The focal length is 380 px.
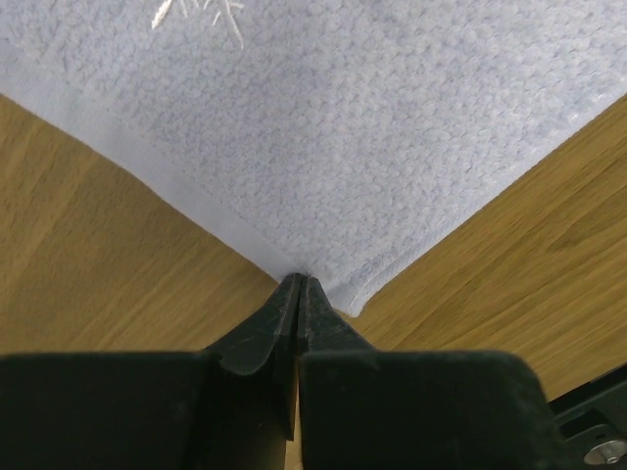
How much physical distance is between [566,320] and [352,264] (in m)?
0.12

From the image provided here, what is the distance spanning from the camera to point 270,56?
0.10m

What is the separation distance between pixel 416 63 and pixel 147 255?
0.11 meters

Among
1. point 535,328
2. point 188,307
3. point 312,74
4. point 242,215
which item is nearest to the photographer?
point 312,74

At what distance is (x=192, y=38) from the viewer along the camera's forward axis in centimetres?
10.0

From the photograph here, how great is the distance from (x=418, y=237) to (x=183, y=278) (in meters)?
0.09

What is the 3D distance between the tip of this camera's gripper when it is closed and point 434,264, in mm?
54

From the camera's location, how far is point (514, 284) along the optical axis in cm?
16.5

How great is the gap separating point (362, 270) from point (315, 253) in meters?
0.02

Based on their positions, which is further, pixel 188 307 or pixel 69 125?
pixel 188 307

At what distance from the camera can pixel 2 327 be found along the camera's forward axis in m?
0.15

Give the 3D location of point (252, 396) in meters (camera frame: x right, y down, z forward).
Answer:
(-0.008, 0.019, 0.046)

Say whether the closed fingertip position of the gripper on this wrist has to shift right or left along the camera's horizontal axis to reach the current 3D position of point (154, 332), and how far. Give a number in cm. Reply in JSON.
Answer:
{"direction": "left", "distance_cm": 6.2}

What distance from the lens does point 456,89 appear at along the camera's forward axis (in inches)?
4.50

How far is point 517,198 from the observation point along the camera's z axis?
0.458ft

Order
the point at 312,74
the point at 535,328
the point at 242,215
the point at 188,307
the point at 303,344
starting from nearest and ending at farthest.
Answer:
the point at 303,344 < the point at 312,74 < the point at 242,215 < the point at 188,307 < the point at 535,328

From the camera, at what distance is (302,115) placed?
0.376ft

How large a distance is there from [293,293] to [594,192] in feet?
0.39

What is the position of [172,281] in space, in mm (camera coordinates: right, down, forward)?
(-55, 16, 146)

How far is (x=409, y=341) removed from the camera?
7.05 inches

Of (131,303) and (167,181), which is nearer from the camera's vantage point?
(167,181)

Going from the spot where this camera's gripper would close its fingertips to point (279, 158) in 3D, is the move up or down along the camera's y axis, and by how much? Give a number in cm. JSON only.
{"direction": "up", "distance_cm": 4.2}

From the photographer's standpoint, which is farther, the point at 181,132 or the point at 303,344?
the point at 181,132

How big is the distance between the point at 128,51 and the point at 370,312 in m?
0.13

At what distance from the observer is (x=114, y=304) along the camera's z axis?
14.9 cm

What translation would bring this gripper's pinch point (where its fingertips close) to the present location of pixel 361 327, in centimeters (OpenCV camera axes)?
(2.6, 2.3, 2.1)

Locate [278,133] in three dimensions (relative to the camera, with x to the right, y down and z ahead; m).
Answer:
(-0.012, -0.033, 0.117)
